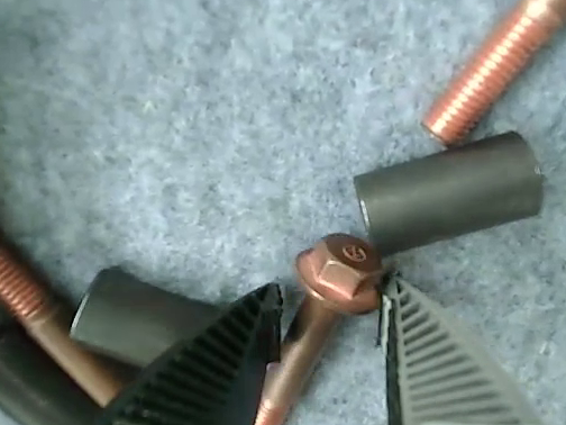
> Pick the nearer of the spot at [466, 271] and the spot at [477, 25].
The spot at [477, 25] sits closer.
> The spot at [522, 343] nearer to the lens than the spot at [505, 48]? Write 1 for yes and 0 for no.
0
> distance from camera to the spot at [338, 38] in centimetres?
It's roughly 9.9 cm from the lens.
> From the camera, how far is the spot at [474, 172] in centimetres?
Its depth is about 9.5 cm.
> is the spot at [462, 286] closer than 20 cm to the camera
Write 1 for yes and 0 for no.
1
